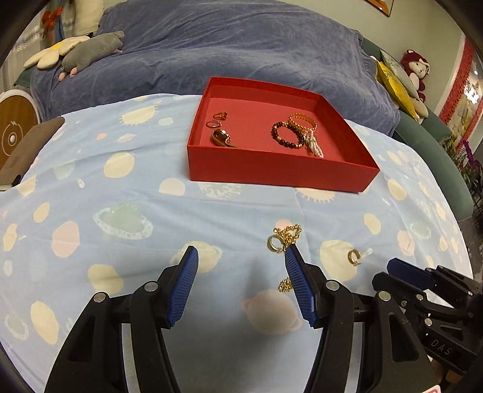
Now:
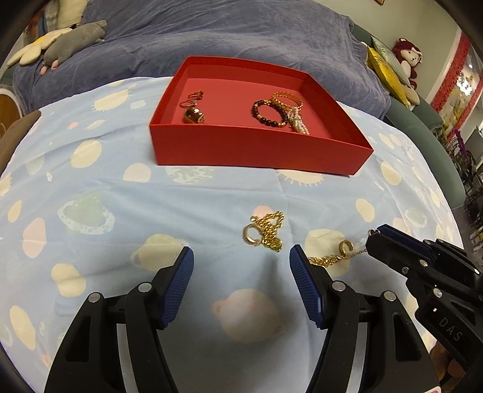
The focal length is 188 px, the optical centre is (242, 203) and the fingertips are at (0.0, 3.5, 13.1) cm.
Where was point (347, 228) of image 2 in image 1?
[356, 239]
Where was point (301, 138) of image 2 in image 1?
[315, 161]
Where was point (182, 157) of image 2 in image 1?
[213, 174]
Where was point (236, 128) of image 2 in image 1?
[260, 152]
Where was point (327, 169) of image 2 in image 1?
[338, 187]
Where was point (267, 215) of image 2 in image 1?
[287, 227]
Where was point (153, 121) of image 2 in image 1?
[189, 143]
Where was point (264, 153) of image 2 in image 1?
[285, 174]
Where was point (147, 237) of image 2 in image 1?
[185, 243]
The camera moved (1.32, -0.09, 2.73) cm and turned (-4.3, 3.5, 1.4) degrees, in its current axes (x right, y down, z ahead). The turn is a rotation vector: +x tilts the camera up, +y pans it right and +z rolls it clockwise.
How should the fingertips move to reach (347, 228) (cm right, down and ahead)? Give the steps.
Same point in image 1: (356, 239)
Lens distortion: too large to triangulate
Depth ~ 17.5 cm
Right of the camera ~ 11.2 cm
Down from the camera ~ 2.6 cm
From the fingertips = (right, down, depth) - fingertips = (11.2, 2.6, 17.5) - (0.0, 3.5, 13.1) = (11.2, -0.9, 4.4) cm
Between the fingers? no
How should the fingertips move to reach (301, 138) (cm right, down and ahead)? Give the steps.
Same point in image 1: (315, 161)
Lens distortion: small
Without the rotation = (315, 161) rotated by (4.3, -3.5, -1.4) degrees = (302, 145)
Parallax in y = 145 - 138 = 7 px, too small to triangulate
Depth ~ 16.0 cm
Right of the camera ~ 5.4 cm
Down from the camera ~ -6.0 cm
From the fingertips = (right, down, depth) - fingertips = (5.4, -6.0, 16.0) - (0.0, 3.5, 13.1) = (5.4, -9.5, 2.9) cm
Between the fingers? no
